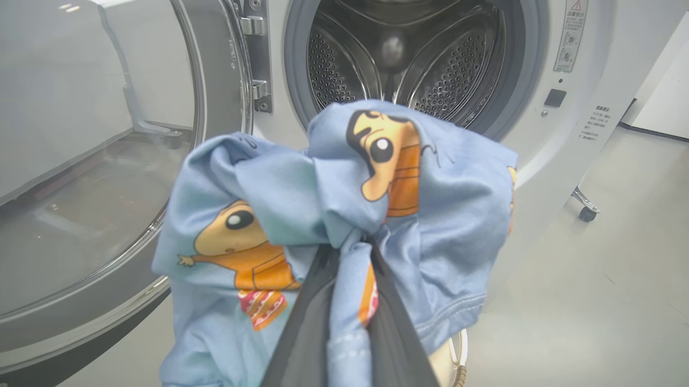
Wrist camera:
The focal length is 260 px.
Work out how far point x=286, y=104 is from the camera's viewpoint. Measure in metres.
roughly 0.269 metres

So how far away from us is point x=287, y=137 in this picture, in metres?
roughly 0.289 metres

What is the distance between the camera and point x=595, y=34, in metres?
roughly 0.258 metres

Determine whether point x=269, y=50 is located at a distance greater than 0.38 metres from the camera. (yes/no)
no

